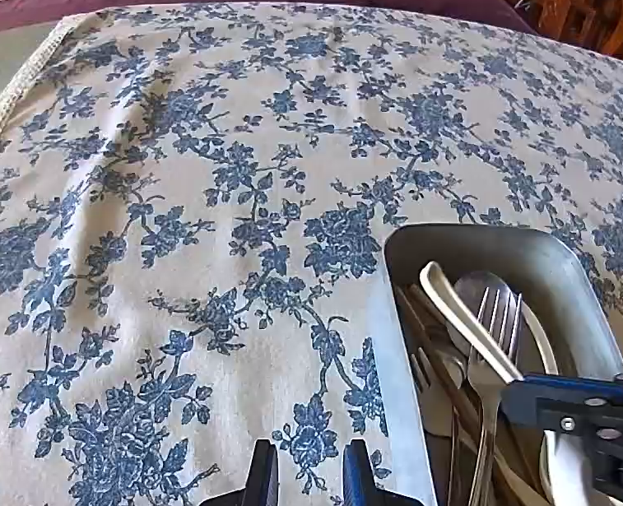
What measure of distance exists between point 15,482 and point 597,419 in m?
0.264

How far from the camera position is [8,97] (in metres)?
0.443

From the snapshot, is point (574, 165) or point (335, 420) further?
point (574, 165)

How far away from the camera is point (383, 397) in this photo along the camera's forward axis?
0.832 feet

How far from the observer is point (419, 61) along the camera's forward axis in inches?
21.51

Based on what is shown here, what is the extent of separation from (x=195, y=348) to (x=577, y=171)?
0.380m

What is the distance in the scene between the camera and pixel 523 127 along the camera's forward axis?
472 millimetres

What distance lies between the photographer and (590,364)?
25.1 cm

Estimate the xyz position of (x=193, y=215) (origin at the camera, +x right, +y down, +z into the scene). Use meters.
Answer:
(-0.080, -0.027, 0.342)

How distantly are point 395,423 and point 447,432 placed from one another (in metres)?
0.033

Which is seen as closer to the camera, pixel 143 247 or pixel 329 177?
pixel 143 247

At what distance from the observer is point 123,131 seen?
1.286ft

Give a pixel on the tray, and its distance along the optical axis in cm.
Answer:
[478, 236], 28.2 cm

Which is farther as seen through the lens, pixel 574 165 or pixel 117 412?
pixel 574 165

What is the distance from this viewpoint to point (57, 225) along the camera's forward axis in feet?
1.075

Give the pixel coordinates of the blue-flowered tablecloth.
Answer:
[190,232]

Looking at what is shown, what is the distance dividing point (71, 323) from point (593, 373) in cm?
30.2

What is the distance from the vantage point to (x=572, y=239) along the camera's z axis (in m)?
0.365

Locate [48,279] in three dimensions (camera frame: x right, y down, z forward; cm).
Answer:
(-16.8, 1.2, 29.2)
